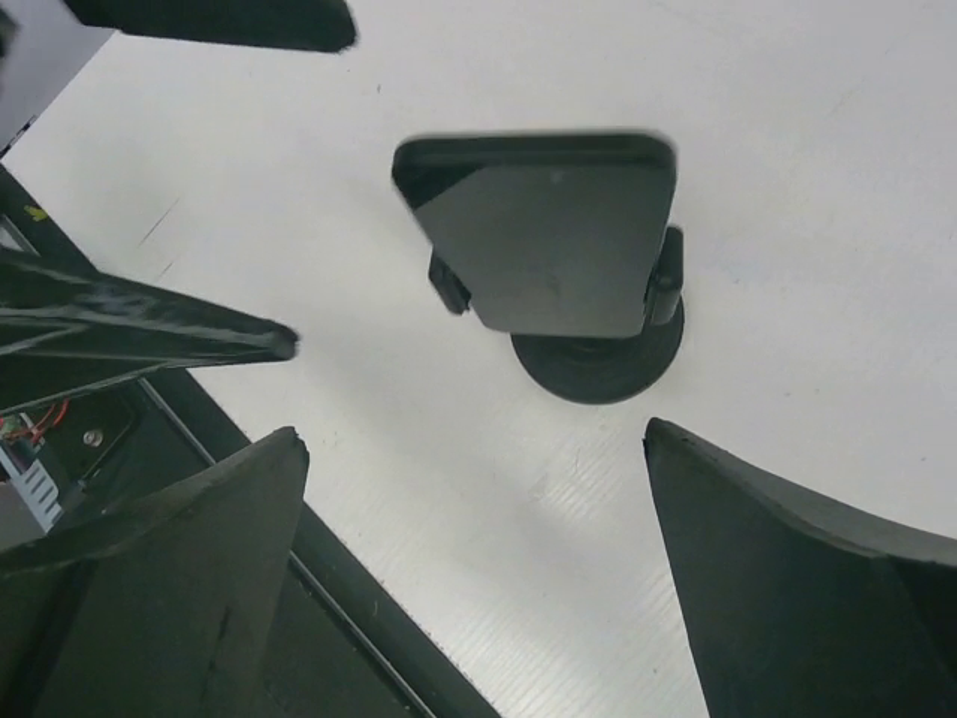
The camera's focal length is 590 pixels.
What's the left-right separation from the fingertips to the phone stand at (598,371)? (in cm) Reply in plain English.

The lateral shift required before the jaws line up with the phone stand at (598,371) is 7.6 centimetres right.

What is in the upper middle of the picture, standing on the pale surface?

It looks like a phone or similar flat device held in a small dark stand.

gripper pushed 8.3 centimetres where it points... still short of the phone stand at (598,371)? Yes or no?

Yes

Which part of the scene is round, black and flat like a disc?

The base of a stand

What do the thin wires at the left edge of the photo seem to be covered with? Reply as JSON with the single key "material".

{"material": "plastic"}

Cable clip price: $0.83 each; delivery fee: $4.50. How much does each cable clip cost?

Each cable clip costs $0.83.

